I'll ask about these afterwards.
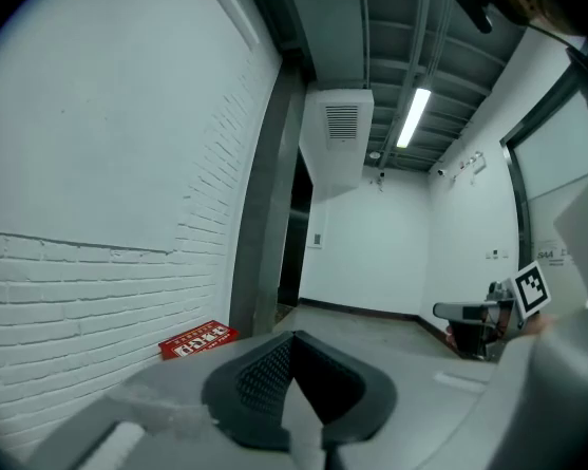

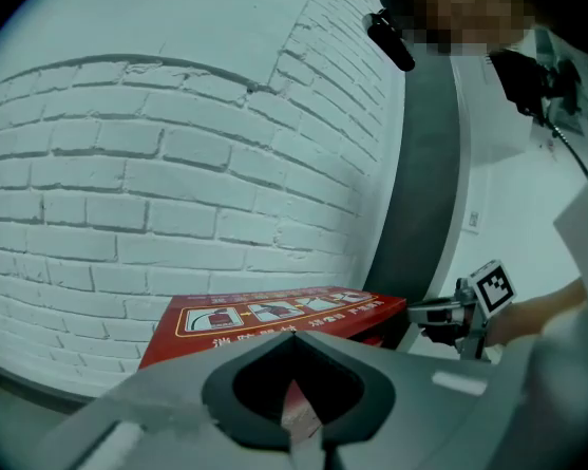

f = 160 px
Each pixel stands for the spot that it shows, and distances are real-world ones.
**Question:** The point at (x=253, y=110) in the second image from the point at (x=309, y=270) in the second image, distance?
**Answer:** Roughly 391 mm

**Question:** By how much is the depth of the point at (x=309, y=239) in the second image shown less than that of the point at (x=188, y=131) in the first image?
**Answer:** 215 mm

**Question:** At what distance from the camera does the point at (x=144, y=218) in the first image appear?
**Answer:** Roughly 474 mm

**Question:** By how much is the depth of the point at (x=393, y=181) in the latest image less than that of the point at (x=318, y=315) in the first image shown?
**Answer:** 2157 mm

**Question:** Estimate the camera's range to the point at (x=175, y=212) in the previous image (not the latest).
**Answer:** Roughly 617 mm

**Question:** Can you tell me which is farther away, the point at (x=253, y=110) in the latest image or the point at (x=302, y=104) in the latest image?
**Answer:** The point at (x=302, y=104) in the latest image

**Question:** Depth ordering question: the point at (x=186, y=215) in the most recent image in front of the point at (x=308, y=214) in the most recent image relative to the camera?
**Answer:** Yes

